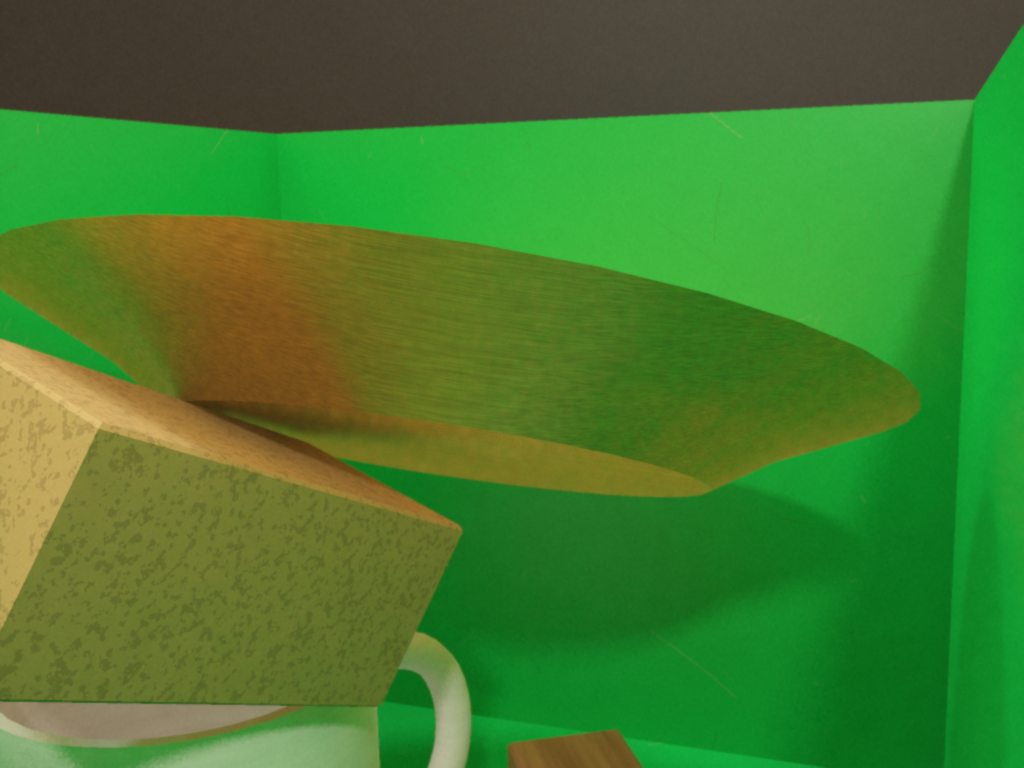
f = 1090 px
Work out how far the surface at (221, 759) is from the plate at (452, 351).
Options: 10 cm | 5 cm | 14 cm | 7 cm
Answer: 10 cm
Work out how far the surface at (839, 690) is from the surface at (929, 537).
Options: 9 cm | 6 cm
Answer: 6 cm
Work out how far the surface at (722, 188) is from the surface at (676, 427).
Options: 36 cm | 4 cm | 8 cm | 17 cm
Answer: 17 cm
